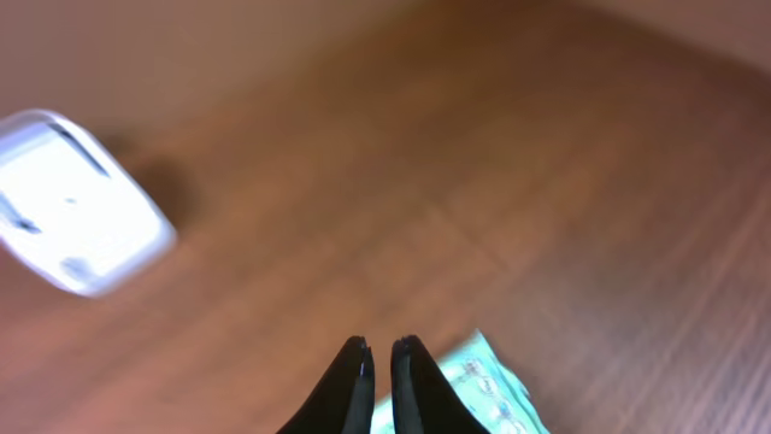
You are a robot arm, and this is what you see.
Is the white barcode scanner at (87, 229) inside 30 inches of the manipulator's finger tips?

Yes

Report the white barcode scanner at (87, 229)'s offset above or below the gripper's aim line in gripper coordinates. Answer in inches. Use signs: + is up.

-2.6

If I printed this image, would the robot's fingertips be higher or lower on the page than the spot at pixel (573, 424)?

Higher

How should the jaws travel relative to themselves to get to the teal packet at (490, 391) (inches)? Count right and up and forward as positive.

+2.7, -5.6, +4.3

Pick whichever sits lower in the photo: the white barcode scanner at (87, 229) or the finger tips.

The finger tips

